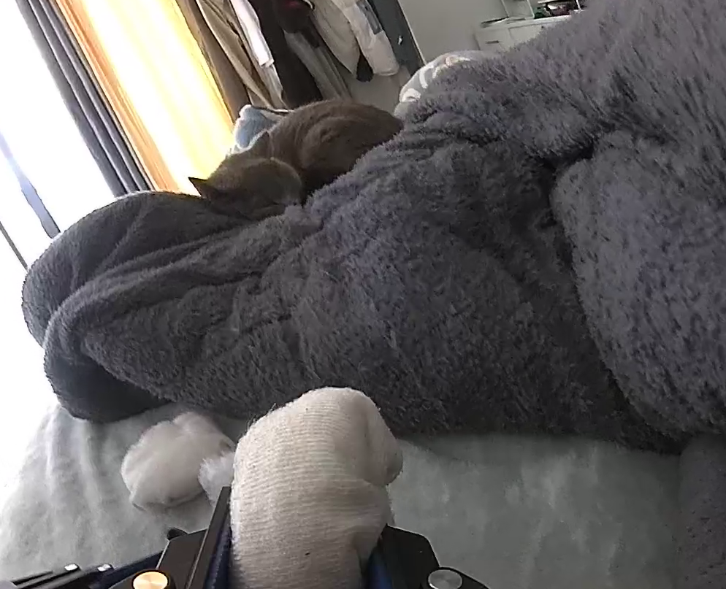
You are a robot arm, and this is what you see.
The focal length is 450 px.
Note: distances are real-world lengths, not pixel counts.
1. Find the distance between pixel (285,583) and pixel (78,401).
34.7 centimeters
2. Which object, pixel (144,317) or pixel (370,513), has more distance to the camera?
Pixel (144,317)
3. So how far away from us is pixel (77,352) in this picture?
30.4 centimeters
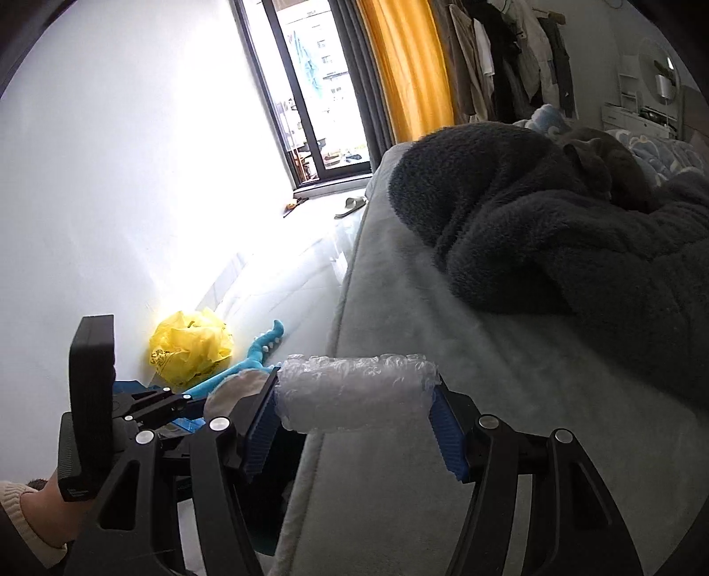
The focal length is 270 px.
4. Find the distance between pixel (319,105) and pixel (415,117).
83.1 centimeters
5. Which object, pixel (438,488) or pixel (319,105), has more distance to the camera?
Pixel (319,105)
6. So how far away from us is pixel (299,381) in this picture?
9.7 centimeters
